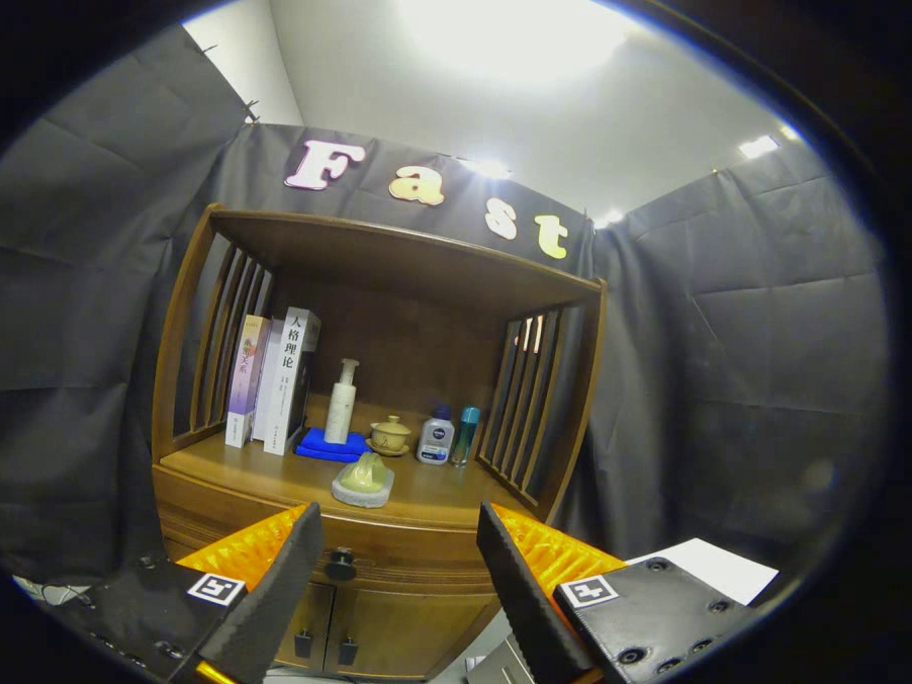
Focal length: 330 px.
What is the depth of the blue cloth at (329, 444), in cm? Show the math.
Actual span ≈ 11.8 cm
Edges: (301, 441), (369, 449)
Span in the image = √((369 − 301)² + (449 − 441)²) = 68 px
Distance = focal length × actual span ÷ span in the image = 330 × 11.8 ÷ 68 = 57.3 cm
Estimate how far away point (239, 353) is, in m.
0.462
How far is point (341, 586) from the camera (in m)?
0.338
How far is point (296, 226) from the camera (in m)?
0.360
